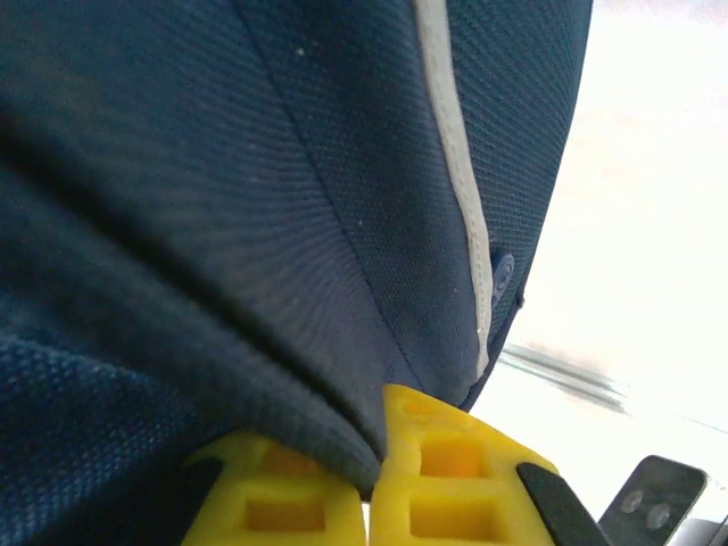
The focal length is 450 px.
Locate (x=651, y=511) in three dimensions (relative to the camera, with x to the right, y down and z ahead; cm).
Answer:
(10.2, 8.5, 15.6)

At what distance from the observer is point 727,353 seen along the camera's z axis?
0.538 meters

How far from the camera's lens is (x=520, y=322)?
0.717 m

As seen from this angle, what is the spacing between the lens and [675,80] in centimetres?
38.1

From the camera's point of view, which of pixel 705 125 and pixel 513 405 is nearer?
pixel 705 125

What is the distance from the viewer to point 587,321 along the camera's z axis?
633 mm

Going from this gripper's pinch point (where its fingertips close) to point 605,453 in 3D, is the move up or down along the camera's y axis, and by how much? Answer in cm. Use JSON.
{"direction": "down", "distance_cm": 24.1}

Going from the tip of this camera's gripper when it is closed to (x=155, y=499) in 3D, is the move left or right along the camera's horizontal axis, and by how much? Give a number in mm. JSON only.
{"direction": "left", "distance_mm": 27}

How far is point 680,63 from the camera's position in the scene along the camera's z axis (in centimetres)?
37.1

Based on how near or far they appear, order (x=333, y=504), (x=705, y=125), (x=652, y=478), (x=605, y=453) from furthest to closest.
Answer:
(x=605, y=453) > (x=705, y=125) > (x=652, y=478) > (x=333, y=504)

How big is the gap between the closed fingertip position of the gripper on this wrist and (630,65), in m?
0.436

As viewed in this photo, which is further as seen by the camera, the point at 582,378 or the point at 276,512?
the point at 582,378

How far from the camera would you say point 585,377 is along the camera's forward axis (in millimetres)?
711

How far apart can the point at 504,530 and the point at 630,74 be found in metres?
0.462

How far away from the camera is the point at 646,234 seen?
49.3 centimetres

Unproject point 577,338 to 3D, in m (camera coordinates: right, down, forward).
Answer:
(0.324, 0.102, 0.668)

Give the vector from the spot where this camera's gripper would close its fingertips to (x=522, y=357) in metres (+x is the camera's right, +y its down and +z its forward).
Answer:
(0.274, 0.119, 0.667)

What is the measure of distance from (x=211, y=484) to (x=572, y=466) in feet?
2.368

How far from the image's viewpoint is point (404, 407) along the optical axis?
80 mm

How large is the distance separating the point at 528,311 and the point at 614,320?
0.399 ft

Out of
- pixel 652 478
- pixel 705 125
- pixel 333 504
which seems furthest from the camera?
pixel 705 125

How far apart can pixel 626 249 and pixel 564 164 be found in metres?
0.131

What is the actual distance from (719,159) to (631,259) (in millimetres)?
150

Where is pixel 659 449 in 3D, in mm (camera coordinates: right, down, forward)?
(435, 262, 645)

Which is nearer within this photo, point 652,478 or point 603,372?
point 652,478

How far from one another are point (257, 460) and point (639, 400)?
0.769 m

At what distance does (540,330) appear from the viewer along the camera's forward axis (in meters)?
0.703
